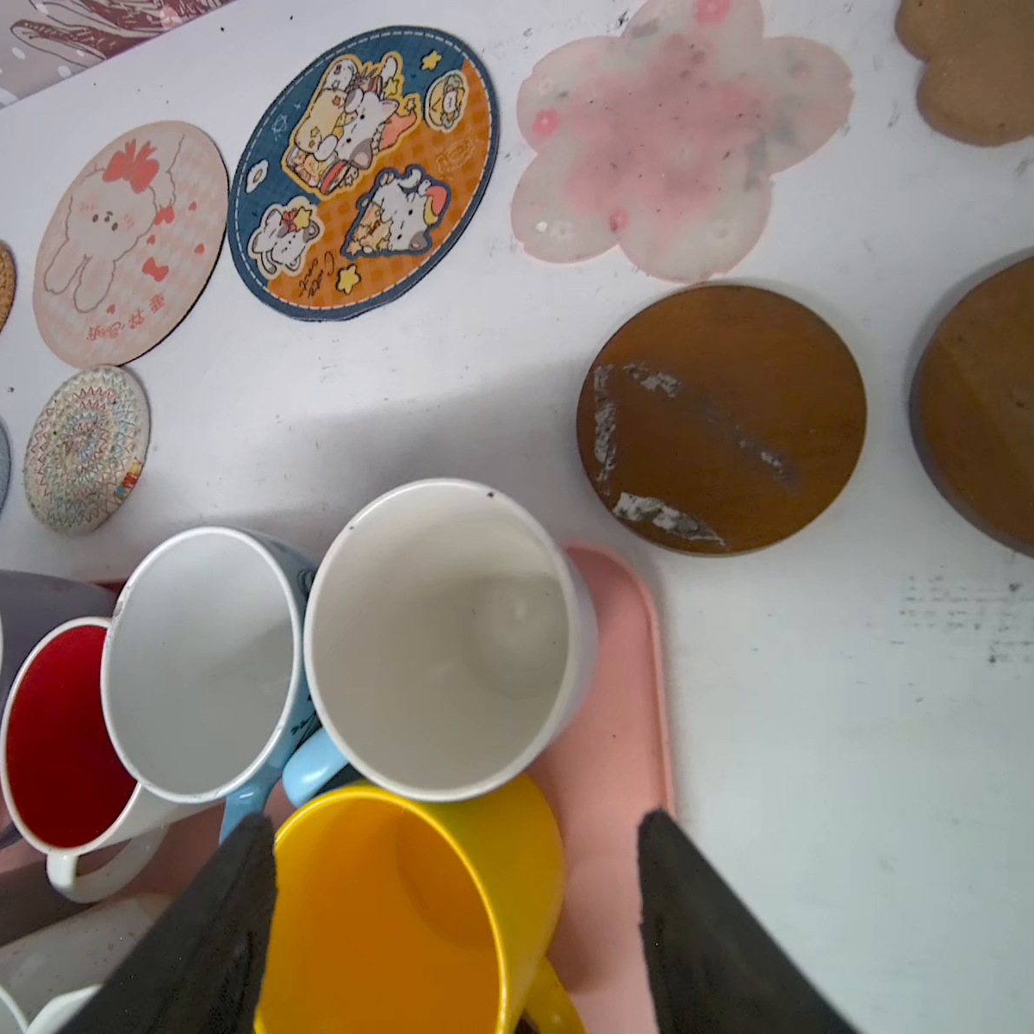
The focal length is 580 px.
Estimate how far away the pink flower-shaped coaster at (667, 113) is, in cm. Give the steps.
Physical size ≈ 14.3 cm
Edge pixels: (522, 131), (821, 146)
Apparent size = √((821 − 522)² + (146 − 131)²) = 299 px
Depth = focal length × physical size / apparent size = 580 × 14.3 / 299 = 27.7 cm
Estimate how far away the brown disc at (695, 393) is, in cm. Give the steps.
Physical size ≈ 10.8 cm
Edge pixels: (626, 324), (817, 515)
Apparent size = √((817 − 626)² + (515 − 324)²) = 270 px
Depth = focal length × physical size / apparent size = 580 × 10.8 / 270 = 23.2 cm
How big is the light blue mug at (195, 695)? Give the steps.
Physical size ≈ 8.5 cm
Edge pixels: (140, 781), (291, 548)
Apparent size = √((291 − 140)² + (781 − 548)²) = 278 px
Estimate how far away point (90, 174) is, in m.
0.439
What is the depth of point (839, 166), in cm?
25.4
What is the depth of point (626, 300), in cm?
27.5
